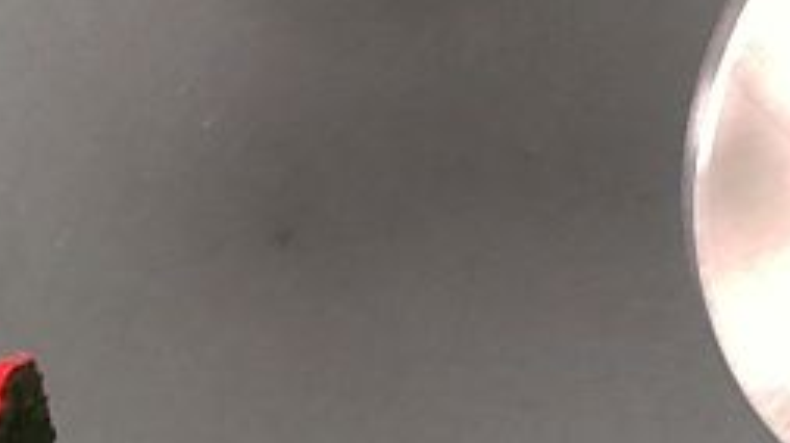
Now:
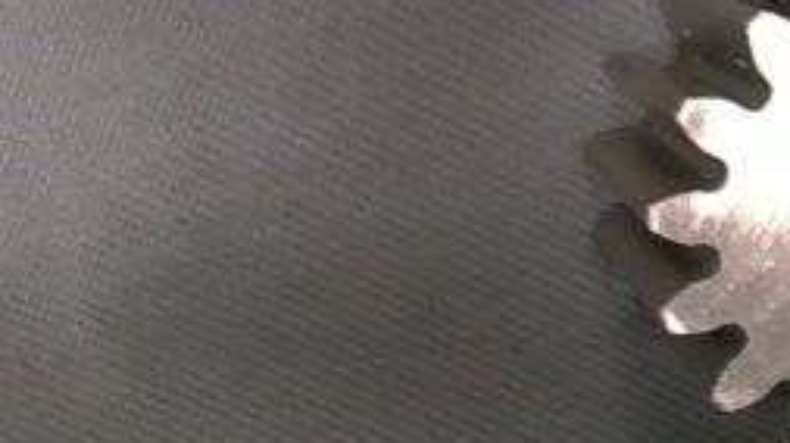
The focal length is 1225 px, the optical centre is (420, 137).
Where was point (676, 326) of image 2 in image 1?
out of view
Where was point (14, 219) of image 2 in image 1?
out of view
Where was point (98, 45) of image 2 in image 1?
out of view
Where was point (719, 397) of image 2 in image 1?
out of view
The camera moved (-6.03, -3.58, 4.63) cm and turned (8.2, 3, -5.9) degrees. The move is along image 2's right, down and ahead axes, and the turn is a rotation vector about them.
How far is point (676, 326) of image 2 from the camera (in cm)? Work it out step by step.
Match in image 1: out of view, so can't triangulate
Estimated depth ≈ 10.0 cm
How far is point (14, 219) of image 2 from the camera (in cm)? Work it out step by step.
Match in image 1: out of view, so can't triangulate
Estimated depth ≈ 11.6 cm
